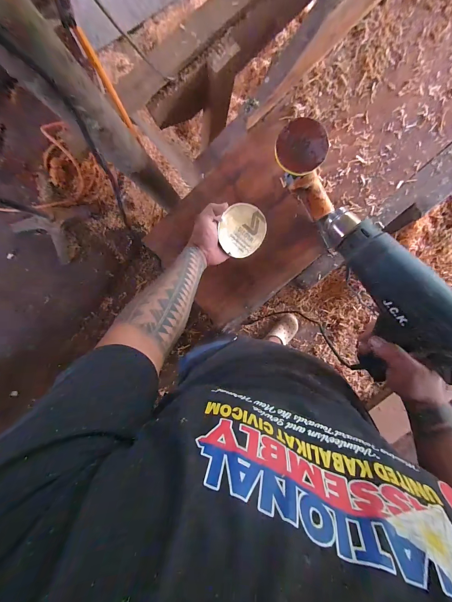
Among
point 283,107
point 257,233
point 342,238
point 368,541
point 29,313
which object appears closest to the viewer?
point 368,541

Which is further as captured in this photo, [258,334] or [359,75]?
[258,334]

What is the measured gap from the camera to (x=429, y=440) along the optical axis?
34.9 cm

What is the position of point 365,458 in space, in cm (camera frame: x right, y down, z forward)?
(12.1, 13.6, 21.2)

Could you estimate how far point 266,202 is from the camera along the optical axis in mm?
622

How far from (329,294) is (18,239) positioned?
5.419 ft

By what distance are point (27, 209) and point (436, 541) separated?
1681 millimetres

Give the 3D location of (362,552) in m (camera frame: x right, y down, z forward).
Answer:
(0.084, 0.156, 0.151)

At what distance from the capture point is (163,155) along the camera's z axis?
4.097 ft

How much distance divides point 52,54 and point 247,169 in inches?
16.02

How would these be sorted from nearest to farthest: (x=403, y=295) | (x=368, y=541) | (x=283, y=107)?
1. (x=368, y=541)
2. (x=403, y=295)
3. (x=283, y=107)

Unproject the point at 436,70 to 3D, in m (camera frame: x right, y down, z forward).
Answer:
(0.490, -0.536, 0.570)

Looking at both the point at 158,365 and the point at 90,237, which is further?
the point at 90,237

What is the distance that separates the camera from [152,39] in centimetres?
66.5

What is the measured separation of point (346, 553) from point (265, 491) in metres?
0.057

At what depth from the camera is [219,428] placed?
0.198 meters

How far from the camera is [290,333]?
4.249 ft

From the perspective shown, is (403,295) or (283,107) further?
(283,107)

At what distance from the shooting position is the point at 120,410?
30.6 centimetres

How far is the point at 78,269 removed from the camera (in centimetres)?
130.5

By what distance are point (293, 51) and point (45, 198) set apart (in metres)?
1.320

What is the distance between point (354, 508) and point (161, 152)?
4.741 feet

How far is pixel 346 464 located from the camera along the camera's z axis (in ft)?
0.678
